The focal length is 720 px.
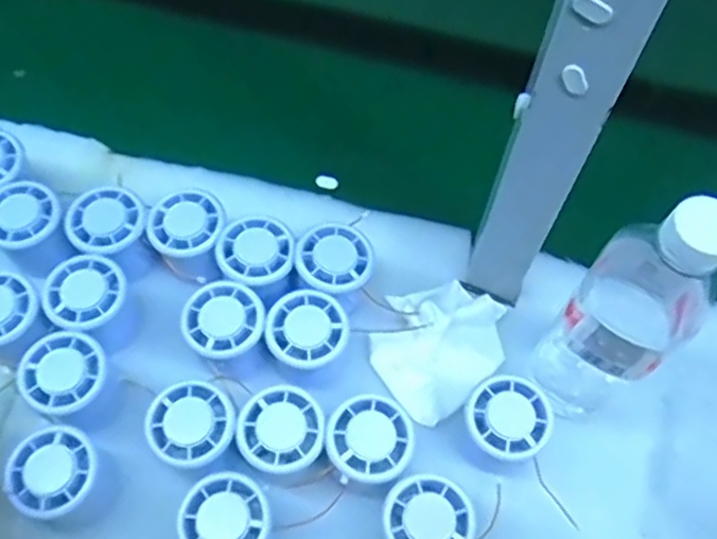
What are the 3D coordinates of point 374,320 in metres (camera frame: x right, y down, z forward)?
(0.012, 0.039, 0.541)

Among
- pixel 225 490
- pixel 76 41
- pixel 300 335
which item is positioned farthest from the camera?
pixel 76 41

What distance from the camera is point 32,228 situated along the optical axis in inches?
20.55

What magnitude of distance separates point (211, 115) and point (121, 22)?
120mm

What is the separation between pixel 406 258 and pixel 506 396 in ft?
0.492

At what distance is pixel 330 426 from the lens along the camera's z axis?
46.0 centimetres

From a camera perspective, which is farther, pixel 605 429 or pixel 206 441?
pixel 605 429

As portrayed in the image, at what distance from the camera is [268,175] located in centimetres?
73.3

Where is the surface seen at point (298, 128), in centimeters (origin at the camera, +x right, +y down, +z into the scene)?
(-5.8, -13.6, 69.9)

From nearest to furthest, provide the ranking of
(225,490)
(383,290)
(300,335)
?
(225,490)
(300,335)
(383,290)

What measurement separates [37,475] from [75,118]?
425mm

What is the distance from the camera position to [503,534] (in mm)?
481

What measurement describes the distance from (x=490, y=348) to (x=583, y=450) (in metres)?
0.097

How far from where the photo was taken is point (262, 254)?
0.513 m

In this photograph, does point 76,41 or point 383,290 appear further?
point 76,41

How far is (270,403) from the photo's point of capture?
1.529 ft

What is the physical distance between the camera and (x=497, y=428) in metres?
0.461

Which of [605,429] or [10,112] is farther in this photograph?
[10,112]

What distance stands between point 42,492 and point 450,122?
1.450 ft

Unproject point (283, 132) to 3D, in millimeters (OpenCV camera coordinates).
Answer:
(-73, -135, 706)

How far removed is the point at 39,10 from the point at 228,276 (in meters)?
0.388

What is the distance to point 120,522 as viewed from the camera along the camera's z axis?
48.2cm

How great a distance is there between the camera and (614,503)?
0.490 metres
